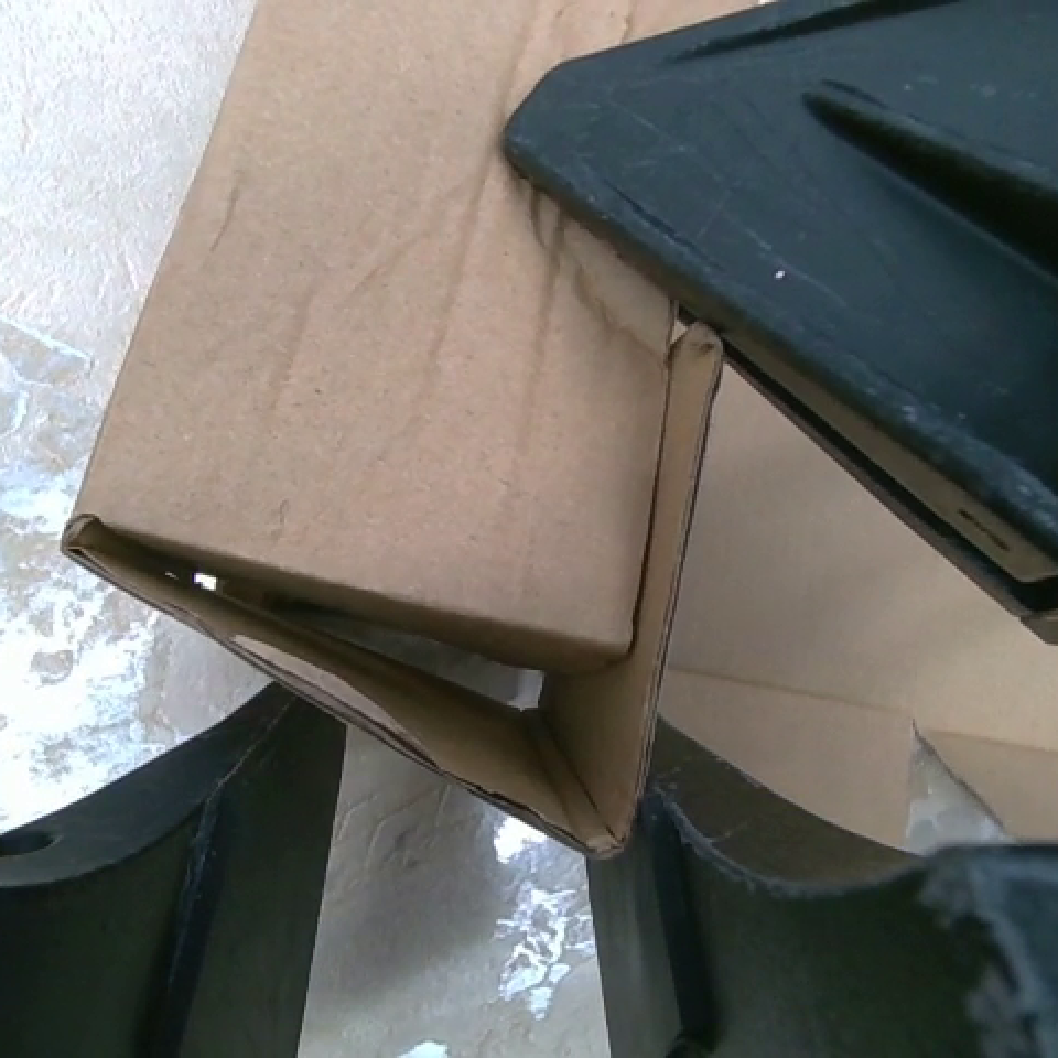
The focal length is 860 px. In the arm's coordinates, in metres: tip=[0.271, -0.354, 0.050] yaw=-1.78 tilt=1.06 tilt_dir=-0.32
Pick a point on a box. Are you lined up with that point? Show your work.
Box: pixel (362, 230)
Going straight down, the gripper lands at: (458, 678)
Error right in the image ≈ -0.022 m
Error up in the image ≈ 0.045 m
Image right, in the arm's axes = (cos(yaw), sin(yaw)) = (cos(-1.78), sin(-1.78)) = (-0.208, -0.978)
Image up, in the arm's axes = (-sin(yaw), cos(yaw)) = (0.978, -0.208)
Move = error right × image right + error up × image up = -0.022 × (-0.208, -0.978) + 0.045 × (0.978, -0.208) = (0.049, 0.012) m
Goal = tip + move = (0.271, -0.354) + (0.049, 0.012) = (0.320, -0.342) m
Length of the move = √(0.049² + 0.012²) = 0.050 m
Lined up (within 0.02 m)? 0.050 ≥ 0.02, so no
